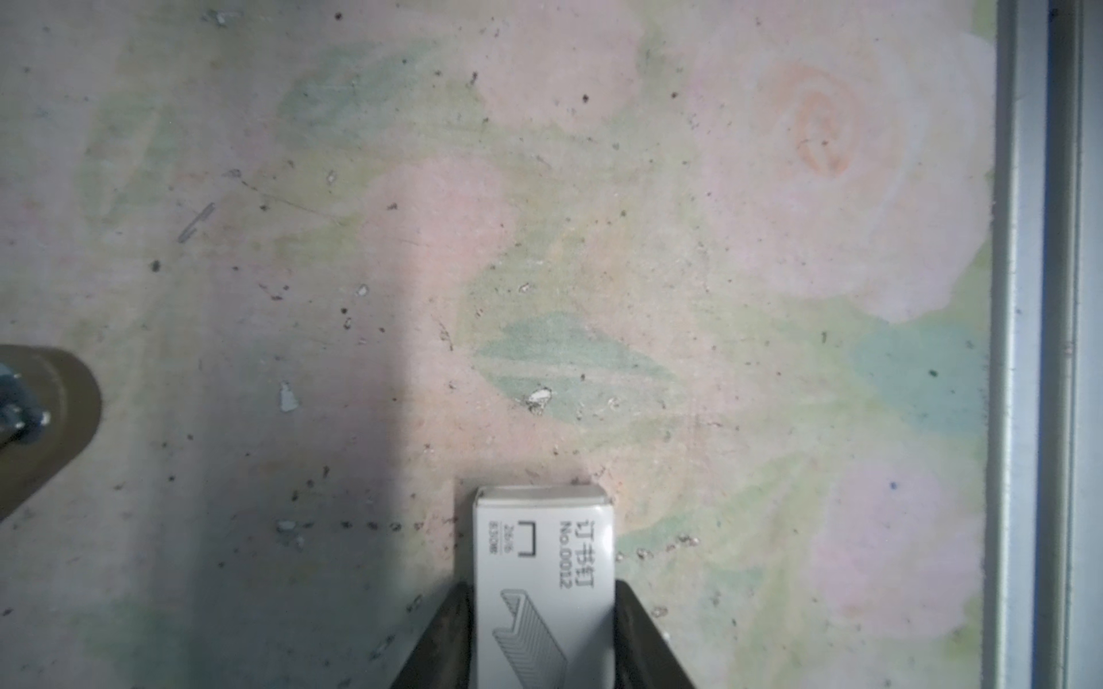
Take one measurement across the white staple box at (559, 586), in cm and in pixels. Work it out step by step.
Actual size ≈ 3.0 cm
Endpoints: (474, 585), (614, 588)
Size in the image = sqrt((614 - 474)^2 + (588 - 585)^2) = 140 px
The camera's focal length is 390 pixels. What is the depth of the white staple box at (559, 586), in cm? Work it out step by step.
Distance from the camera = focal length * actual size / size in the image = 390 * 3.0 / 140 = 8.4 cm
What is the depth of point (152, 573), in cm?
9.6
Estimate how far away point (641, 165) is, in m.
0.100
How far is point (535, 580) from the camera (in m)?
0.081
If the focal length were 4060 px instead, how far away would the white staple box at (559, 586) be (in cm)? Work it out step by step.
Distance from the camera = focal length * actual size / size in the image = 4060 * 3.0 / 140 = 87.0 cm
